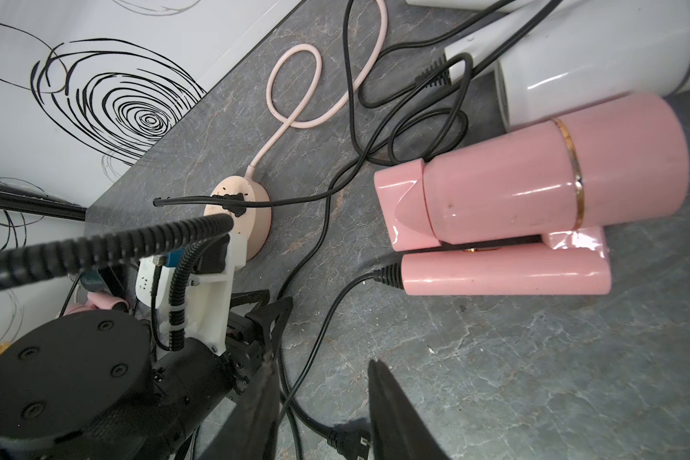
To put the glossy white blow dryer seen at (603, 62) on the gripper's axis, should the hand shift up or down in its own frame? up
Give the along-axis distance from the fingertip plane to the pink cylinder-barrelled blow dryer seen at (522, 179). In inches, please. 3.4 inches
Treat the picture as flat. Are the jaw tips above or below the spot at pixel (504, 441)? above
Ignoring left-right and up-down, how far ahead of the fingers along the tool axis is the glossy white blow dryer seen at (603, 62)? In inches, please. 4.3 inches
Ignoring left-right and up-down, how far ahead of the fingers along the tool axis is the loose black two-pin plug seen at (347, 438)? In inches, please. 2.7 inches
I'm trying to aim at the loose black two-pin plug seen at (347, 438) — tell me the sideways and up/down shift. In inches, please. right 0.8 inches and down 7.0 inches
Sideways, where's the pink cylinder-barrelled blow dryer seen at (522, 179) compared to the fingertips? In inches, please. right 4.6 inches
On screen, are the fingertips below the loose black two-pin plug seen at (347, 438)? no
